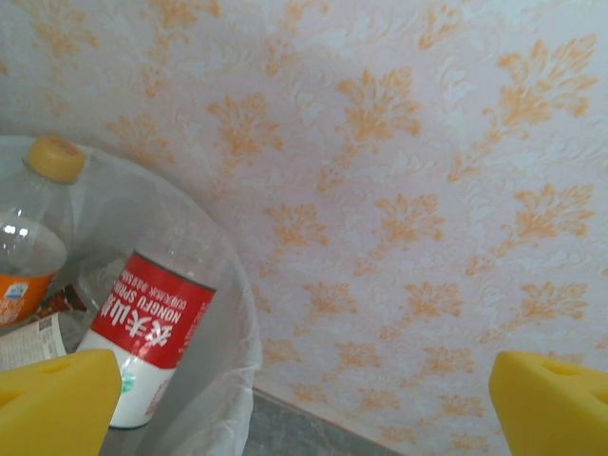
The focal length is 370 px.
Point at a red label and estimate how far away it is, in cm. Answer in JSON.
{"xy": [150, 313], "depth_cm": 21.0}
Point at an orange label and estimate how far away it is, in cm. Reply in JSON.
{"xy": [22, 294], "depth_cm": 26.1}
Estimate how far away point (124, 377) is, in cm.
20.5
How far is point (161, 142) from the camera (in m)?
0.296
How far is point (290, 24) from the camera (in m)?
0.220
